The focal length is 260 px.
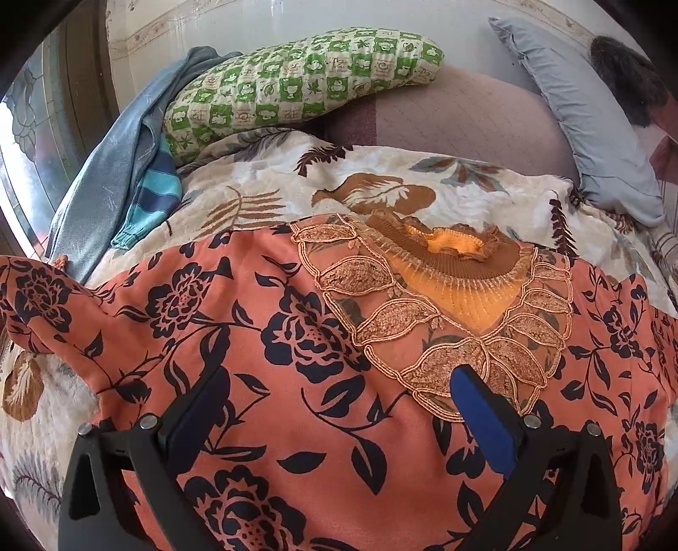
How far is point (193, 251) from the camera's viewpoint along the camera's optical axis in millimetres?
219

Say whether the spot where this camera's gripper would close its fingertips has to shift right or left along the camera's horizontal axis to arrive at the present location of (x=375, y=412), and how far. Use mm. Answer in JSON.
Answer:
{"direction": "right", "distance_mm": 21}

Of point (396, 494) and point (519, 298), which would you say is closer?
point (396, 494)

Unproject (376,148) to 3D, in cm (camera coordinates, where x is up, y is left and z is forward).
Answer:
(23.9, -6.3, 38.3)

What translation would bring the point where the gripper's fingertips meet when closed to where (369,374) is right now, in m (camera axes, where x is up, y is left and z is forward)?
(-0.014, -0.019, 0.019)

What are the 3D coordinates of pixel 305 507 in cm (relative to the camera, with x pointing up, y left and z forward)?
(-10.8, 1.6, 9.6)

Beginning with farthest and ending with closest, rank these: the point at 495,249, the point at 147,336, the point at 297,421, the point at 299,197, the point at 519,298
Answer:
the point at 299,197 > the point at 495,249 > the point at 519,298 > the point at 147,336 > the point at 297,421

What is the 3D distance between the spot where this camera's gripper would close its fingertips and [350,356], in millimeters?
28

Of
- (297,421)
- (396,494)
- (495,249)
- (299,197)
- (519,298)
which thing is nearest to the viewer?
(396,494)

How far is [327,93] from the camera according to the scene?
331mm

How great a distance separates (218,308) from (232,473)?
4.53 inches

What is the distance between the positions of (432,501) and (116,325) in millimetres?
235

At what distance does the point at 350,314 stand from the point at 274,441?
0.094 metres

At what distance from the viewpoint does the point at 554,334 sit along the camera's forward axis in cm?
15.4

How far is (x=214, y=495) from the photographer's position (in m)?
0.089

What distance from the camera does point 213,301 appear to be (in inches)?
7.06

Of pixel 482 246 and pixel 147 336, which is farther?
pixel 482 246

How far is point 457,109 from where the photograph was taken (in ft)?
1.187

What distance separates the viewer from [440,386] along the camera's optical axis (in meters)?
0.140

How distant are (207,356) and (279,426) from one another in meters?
0.068

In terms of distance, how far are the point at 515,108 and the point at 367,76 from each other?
31.8 centimetres

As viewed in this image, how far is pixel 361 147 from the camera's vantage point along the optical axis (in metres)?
0.385

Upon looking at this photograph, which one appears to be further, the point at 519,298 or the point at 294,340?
the point at 519,298

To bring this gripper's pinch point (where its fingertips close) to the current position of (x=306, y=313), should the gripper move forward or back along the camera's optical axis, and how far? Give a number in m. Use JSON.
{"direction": "forward", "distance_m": 0.037}

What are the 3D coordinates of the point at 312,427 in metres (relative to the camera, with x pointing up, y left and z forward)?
(-0.075, 0.014, 0.129)

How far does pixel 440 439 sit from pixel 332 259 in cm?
14.3

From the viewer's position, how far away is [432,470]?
108 mm
